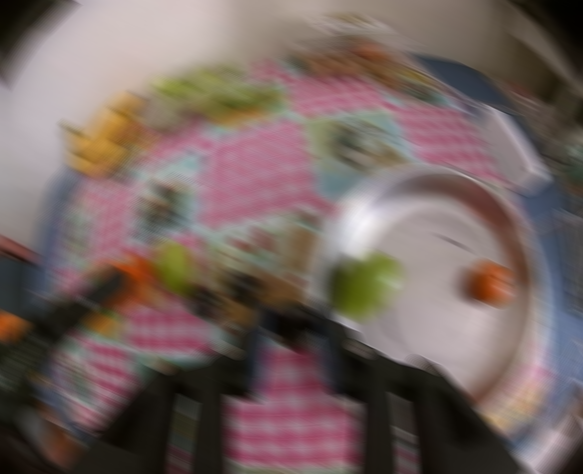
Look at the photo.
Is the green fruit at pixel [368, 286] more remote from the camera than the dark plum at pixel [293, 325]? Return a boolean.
True
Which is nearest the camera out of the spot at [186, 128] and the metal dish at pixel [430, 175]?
The closer one is the metal dish at pixel [430, 175].
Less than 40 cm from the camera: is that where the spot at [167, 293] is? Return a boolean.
True
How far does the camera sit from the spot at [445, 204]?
About 17.4 cm from the camera.
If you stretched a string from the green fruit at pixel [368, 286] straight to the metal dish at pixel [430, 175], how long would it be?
~11.7 cm
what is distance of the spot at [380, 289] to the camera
Estimated at 14.5 cm.
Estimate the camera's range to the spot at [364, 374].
Maybe 6.5 cm.
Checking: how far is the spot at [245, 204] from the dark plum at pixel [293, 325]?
Roughly 14.7 cm in a straight line.
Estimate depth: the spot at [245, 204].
That's 22.0 cm.
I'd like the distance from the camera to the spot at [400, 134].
Close to 21.1 cm.
